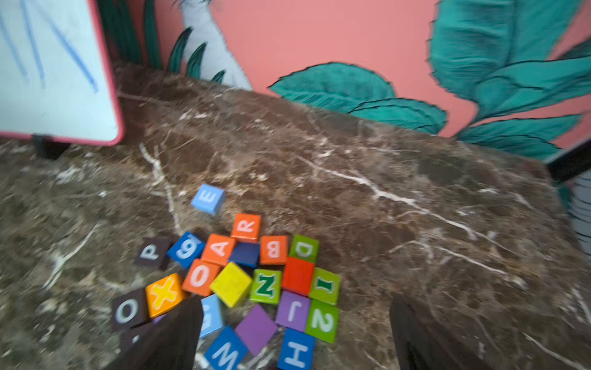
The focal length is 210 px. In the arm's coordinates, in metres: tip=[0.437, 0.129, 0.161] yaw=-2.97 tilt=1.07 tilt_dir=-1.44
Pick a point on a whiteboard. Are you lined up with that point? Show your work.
Whiteboard: pixel (58, 96)
Going straight down, the gripper lands at: (282, 327)
Offset right in the image ≈ -0.299 m
Offset up in the image ≈ 0.226 m
Image right, in the arm's axes = (cos(yaw), sin(yaw)) = (cos(-2.97), sin(-2.97)) = (-0.985, -0.171)
Image up, in the arm's axes = (-sin(yaw), cos(yaw)) = (0.171, -0.985)
Move = offset right × image right + offset up × image up = -0.299 × (-0.985, -0.171) + 0.226 × (0.171, -0.985) = (0.333, -0.171) m
Target = tip + move = (0.437, 0.129) + (0.333, -0.171) = (0.770, -0.042) m
Length of the move = √(0.333² + (-0.171)²) = 0.374 m
Lined up (within 0.02 m)? 0.374 ≥ 0.02, so no
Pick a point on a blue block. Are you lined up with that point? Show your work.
Blue block: pixel (210, 197)
Going straight down, the gripper lands at: (282, 327)
Offset right in the image ≈ -0.098 m
Offset up in the image ≈ 0.131 m
Image right, in the arm's axes = (cos(yaw), sin(yaw)) = (cos(-2.97), sin(-2.97)) = (-0.985, -0.171)
Image up, in the arm's axes = (-sin(yaw), cos(yaw)) = (0.171, -0.985)
Move = offset right × image right + offset up × image up = -0.098 × (-0.985, -0.171) + 0.131 × (0.171, -0.985) = (0.119, -0.112) m
Target = tip + move = (0.437, 0.129) + (0.119, -0.112) = (0.556, 0.017) m
Length of the move = √(0.119² + (-0.112)²) = 0.163 m
Lined up (within 0.02 m)? 0.163 ≥ 0.02, so no
